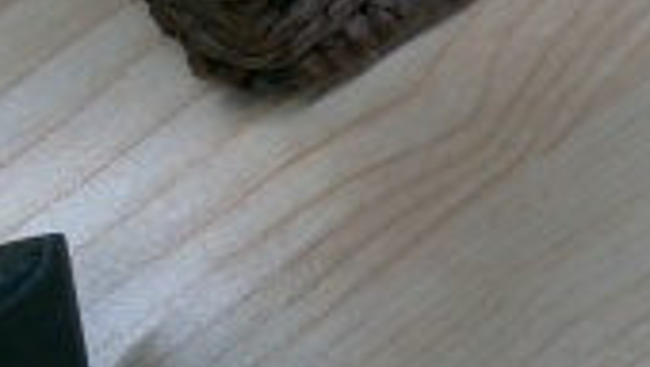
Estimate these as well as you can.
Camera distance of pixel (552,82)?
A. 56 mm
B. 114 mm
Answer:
B.
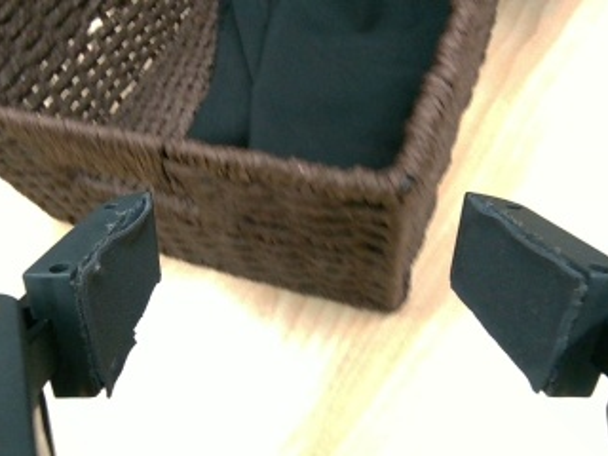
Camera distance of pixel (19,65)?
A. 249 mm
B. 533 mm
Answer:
A.
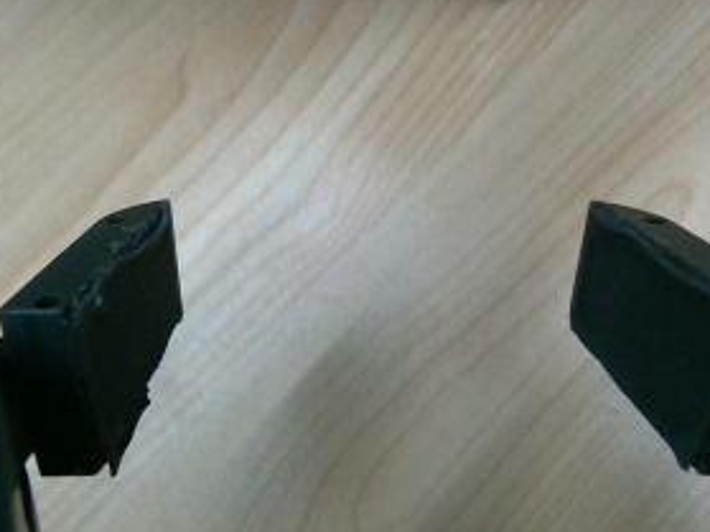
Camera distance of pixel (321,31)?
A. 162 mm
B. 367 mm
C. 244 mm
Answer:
A.
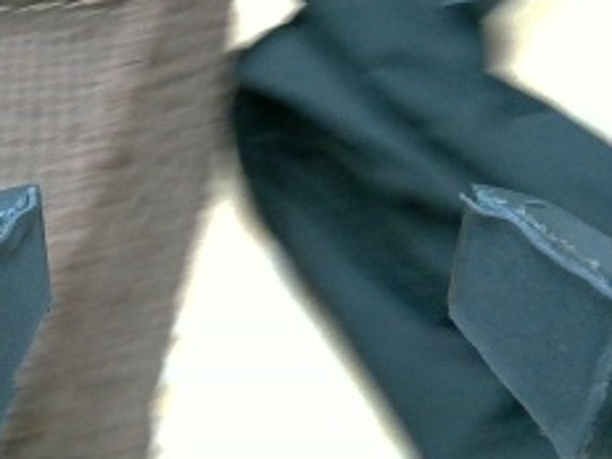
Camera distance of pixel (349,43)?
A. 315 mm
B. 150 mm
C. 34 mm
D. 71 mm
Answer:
A.
